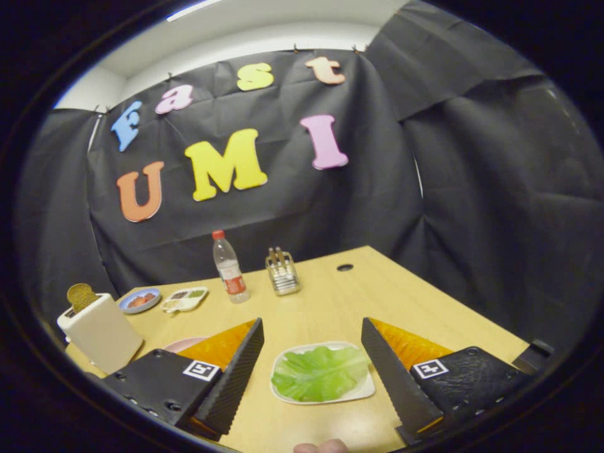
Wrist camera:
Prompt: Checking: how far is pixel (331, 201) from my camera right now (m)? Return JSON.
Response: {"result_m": 0.906}

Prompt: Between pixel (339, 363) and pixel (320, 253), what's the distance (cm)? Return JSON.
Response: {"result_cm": 71.9}

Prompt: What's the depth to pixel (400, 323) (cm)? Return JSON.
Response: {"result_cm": 29.4}

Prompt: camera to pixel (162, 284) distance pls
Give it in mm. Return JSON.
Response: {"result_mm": 814}

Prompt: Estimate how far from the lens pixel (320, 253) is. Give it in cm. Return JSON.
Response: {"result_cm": 93.5}

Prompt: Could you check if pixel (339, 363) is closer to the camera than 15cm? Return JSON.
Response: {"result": false}

